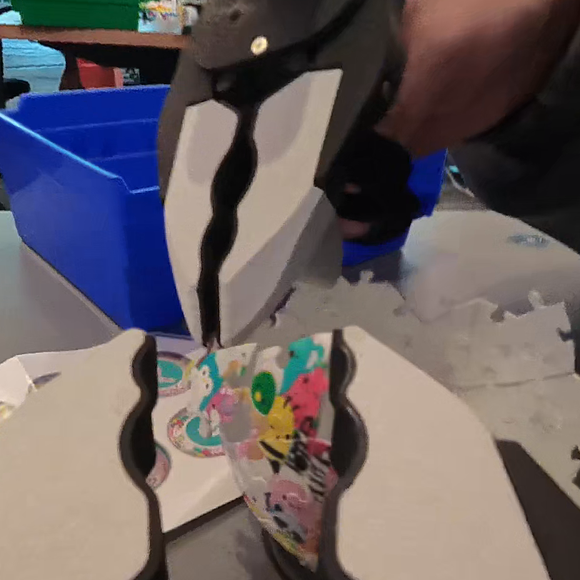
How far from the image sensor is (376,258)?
489 millimetres

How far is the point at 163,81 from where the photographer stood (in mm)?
1650

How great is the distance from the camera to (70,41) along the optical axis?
1.410 meters

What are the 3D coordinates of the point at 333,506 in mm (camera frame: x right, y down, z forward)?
(6, 31, 77)

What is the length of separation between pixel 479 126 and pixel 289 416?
0.183 meters

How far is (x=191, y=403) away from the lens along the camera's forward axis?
0.295 m

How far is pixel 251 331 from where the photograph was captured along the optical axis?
184mm

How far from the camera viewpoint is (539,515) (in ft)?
0.254

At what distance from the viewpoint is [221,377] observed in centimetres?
17.4

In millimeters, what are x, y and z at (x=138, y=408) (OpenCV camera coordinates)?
(-27, 21, 95)

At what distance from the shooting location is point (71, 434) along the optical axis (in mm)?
88

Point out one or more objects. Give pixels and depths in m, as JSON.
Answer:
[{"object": "blue bin", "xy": [83, 196], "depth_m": 0.328}]
